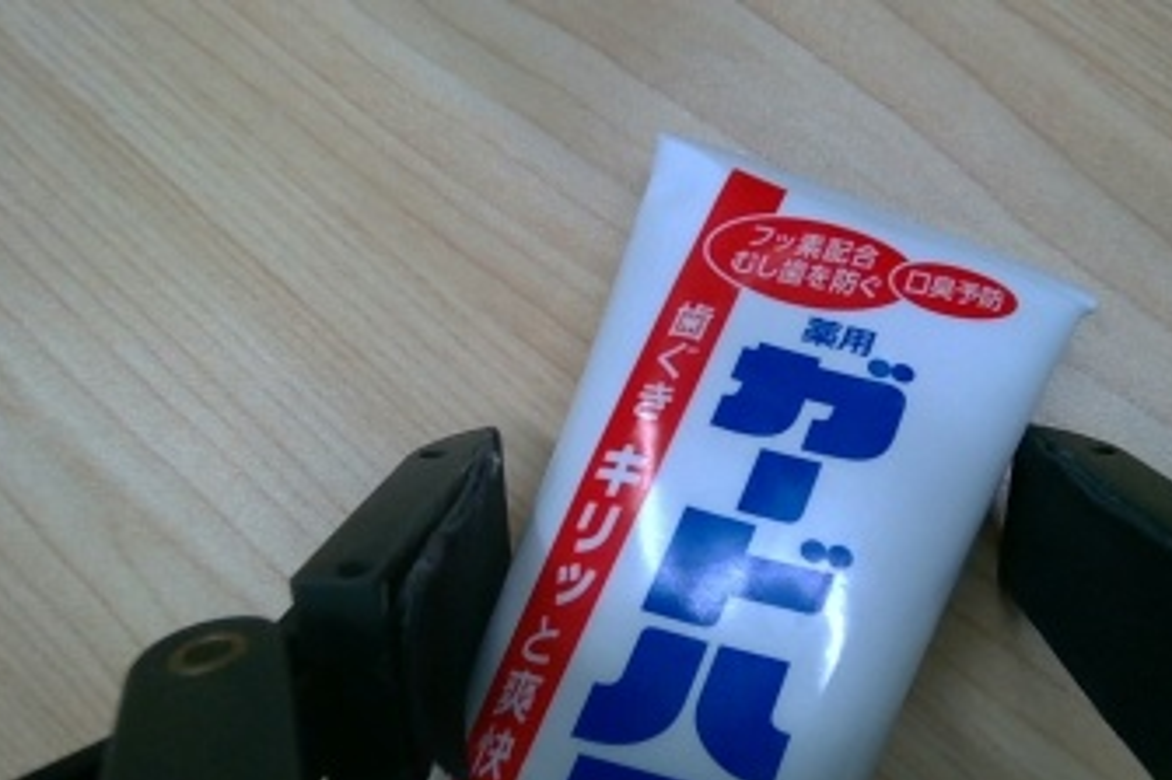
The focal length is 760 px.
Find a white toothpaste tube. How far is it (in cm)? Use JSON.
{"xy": [774, 526], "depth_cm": 8.4}
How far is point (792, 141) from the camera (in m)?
0.114
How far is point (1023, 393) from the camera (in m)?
0.082
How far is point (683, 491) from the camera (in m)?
0.086
